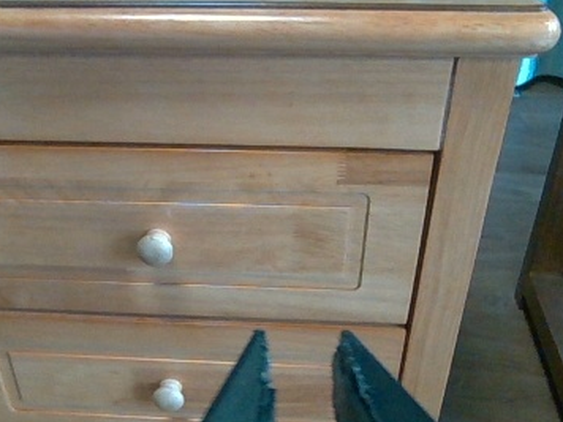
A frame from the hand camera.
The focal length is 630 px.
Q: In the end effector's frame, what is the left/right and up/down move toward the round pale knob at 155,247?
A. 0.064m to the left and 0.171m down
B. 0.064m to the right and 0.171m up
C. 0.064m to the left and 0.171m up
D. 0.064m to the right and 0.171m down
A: A
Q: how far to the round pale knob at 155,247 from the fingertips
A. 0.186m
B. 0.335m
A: B
